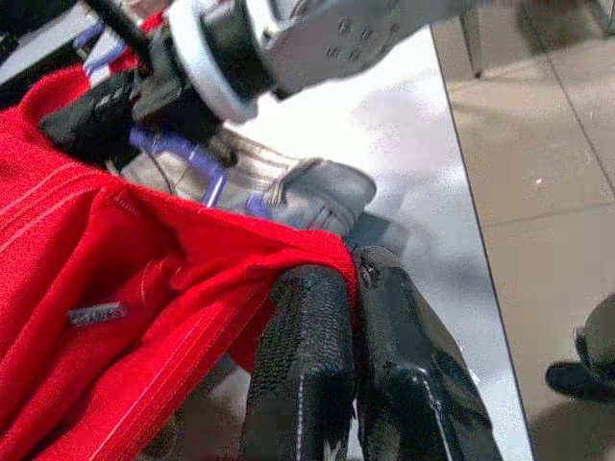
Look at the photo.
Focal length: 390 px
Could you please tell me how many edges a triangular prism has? Nine edges
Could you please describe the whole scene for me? Two black gripper fingers pinch a piece of red fabric above a pale, shiny table. Behind it are a greyish-blue item, some purple pieces and part of another robot arm. A tiled floor is visible to the right of the table.
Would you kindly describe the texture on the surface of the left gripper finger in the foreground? It has a dark, finely bumpy or woven-looking texture.
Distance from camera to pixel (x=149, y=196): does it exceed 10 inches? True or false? false
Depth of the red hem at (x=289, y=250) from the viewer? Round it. around 3 inches
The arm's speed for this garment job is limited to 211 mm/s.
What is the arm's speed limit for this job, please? The arm's speed limit is 211 mm/s.
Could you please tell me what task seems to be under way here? A robot seems to be handling a garment by gripping its fabric over a table.
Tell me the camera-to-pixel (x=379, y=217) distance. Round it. around 10 inches
